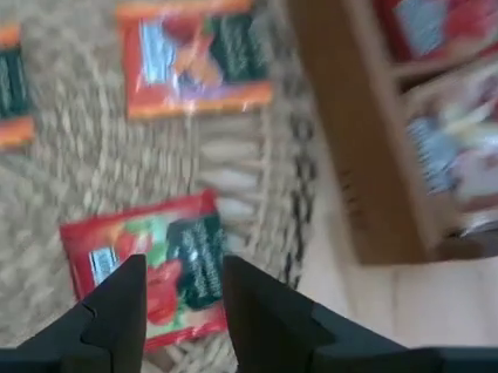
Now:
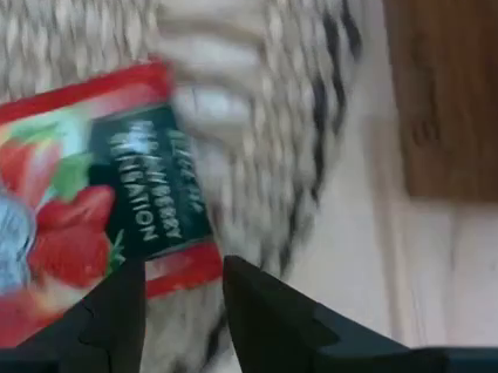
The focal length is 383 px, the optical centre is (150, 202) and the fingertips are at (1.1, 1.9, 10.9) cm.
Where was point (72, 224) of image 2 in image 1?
[156, 282]
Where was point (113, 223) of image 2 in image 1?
[180, 284]
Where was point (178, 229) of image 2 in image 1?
[219, 289]
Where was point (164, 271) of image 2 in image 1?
[209, 318]
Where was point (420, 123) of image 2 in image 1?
[356, 214]
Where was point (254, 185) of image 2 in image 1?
[261, 258]
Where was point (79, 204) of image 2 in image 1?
[161, 270]
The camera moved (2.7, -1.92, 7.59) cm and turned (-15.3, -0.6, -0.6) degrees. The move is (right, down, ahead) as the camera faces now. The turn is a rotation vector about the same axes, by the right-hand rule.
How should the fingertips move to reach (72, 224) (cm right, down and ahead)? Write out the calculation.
Match in image 1: (156, 282)
Lens distortion: small
Without the rotation = (156, 282) rotated by (15.3, 0.6, 0.6) degrees = (160, 179)
Disparity in x = 160 - 72 = 88 px
Pixels from centre = 160 - 150 = 10 px
Depth = (focal length * move right - pixels from centre * move ahead) / disparity = (383 * 2.7 - 10 * 7.59) / 88 = (1034.1 - 75.9) / 88 = 958.2 / 88 = 10.9 cm
Right of the camera = (x - centre x) * depth / focal length = (72 - 150) * 10.9 / 383 = -2.2 cm
Down from the camera = (y - centre y) * depth / focal length = (224 - 202) * 10.9 / 383 = 0.6 cm
From the fingertips = (right, down, depth) - fingertips = (-2.2, 0.6, 10.9) - (1.1, 1.9, 10.9) = (-3.3, -1.3, 0.0) cm
Between the fingers? maybe
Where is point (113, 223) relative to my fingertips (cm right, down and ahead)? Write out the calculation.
Match in image 1: (180, 284)
Lens distortion: small
Without the rotation = (180, 284) rotated by (15.3, 0.6, 0.6) degrees = (183, 181)
Disparity in x = 183 - 113 = 70 px
Pixels from centre = 183 - 150 = 33 px
Depth = (focal length * move right - pixels from centre * move ahead) / disparity = (383 * 2.7 - 33 * 7.59) / 70 = (1034.1 - 250.47) / 70 = 783.63 / 70 = 11.2 cm
Right of the camera = (x - centre x) * depth / focal length = (113 - 150) * 11.2 / 383 = -1.1 cm
Down from the camera = (y - centre y) * depth / focal length = (223 - 202) * 11.2 / 383 = 0.6 cm
From the fingertips = (right, down, depth) - fingertips = (-1.1, 0.6, 11.2) - (1.1, 1.9, 10.9) = (-2.2, -1.3, 0.3) cm
Between the fingers? maybe
